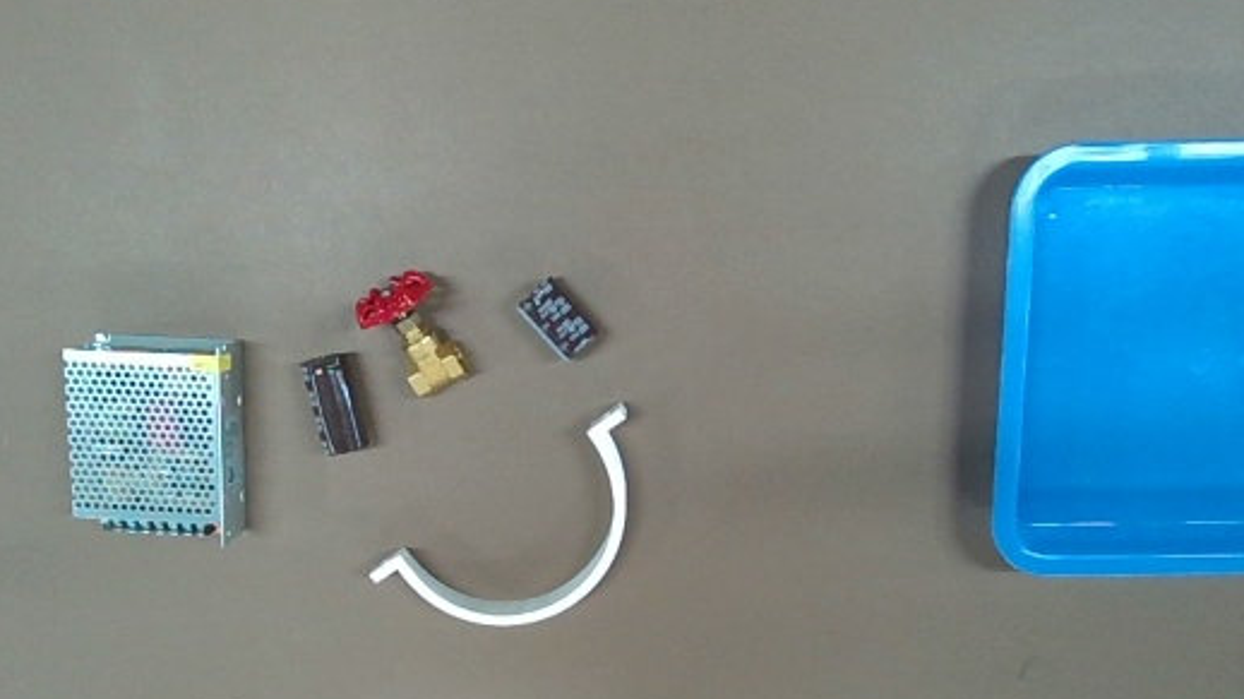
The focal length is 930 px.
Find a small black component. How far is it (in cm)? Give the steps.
Pixel: (558, 320)
Endpoints: (533, 289), (585, 348)
Size in the image = √((585 - 533)² + (348 - 289)²) = 79 px
Real size ≈ 4.9 cm
Distance = focal length × real size / size in the image = 930 × 4.9 / 79 = 57.7 cm
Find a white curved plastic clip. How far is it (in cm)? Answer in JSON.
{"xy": [483, 611], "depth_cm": 62.0}
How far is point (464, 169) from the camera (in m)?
0.58
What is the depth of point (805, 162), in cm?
57.3
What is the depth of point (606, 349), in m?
0.60
